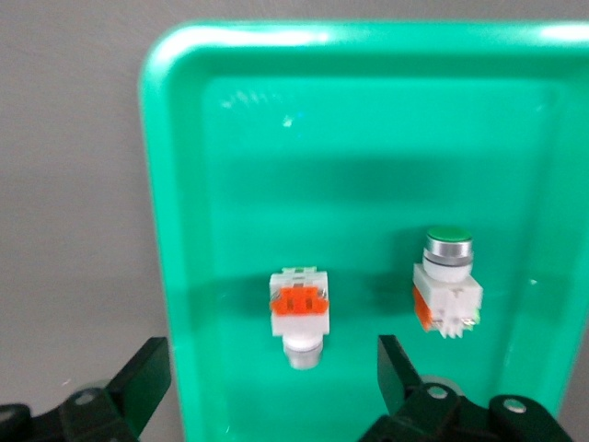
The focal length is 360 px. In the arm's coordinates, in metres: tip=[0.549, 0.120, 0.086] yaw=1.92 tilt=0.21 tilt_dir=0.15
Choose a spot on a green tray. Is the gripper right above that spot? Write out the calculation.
Green tray: at (309, 143)
Spot straight below the gripper: (284, 297)
Offset right in the image ≈ 0.016 m
Offset up in the image ≈ 0.091 m
Image right, in the arm's axes = (cos(yaw), sin(yaw)) = (cos(1.92), sin(1.92)) = (-0.342, 0.940)
Image up, in the arm's axes = (-sin(yaw), cos(yaw)) = (-0.940, -0.342)
Move = offset right * image right + offset up * image up = 0.016 * (-0.342, 0.940) + 0.091 * (-0.940, -0.342) = (-0.091, -0.016) m
Goal = tip + move = (0.549, 0.120) + (-0.091, -0.016) = (0.458, 0.104) m
Distance to move = sqrt((-0.091)^2 + (-0.016)^2) = 0.092 m
Lined up (within 0.02 m)? 0.092 >= 0.02, so no
